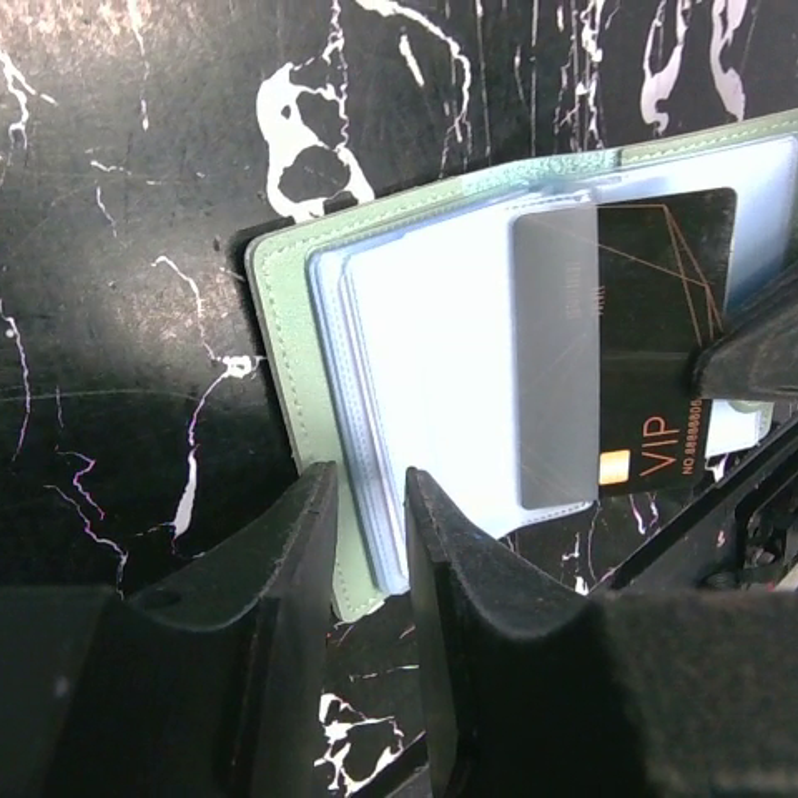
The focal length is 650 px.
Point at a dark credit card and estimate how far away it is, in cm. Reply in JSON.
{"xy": [664, 245], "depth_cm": 15.9}
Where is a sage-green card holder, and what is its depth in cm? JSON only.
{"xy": [763, 158], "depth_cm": 16.6}
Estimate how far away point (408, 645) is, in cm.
20.0
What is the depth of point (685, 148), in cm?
16.0
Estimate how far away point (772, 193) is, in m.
0.17
